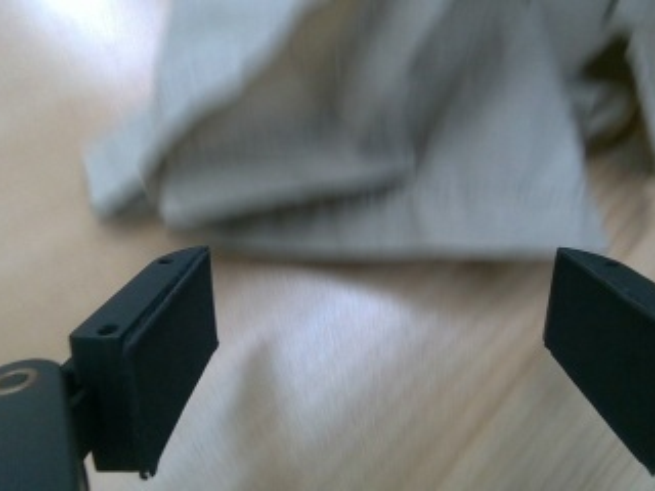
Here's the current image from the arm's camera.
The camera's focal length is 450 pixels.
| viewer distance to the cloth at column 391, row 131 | 4.7 inches |
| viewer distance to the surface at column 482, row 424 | 4.5 inches |
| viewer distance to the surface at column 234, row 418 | 4.7 inches |
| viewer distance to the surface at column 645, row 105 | 5.2 inches |
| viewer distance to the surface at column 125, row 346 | 2.5 inches |
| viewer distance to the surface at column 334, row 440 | 4.5 inches |
